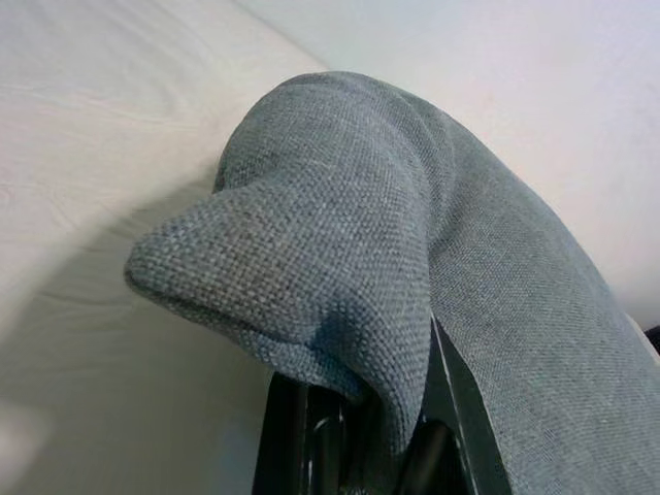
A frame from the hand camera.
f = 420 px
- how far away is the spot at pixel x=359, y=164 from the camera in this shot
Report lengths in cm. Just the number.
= 7.9
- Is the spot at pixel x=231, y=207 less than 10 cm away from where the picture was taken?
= Yep
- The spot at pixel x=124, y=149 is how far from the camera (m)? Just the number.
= 0.283
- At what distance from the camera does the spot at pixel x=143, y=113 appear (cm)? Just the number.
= 32.1
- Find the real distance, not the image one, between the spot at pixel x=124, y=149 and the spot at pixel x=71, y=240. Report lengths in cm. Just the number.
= 9.2
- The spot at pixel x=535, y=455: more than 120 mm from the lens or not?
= Nope
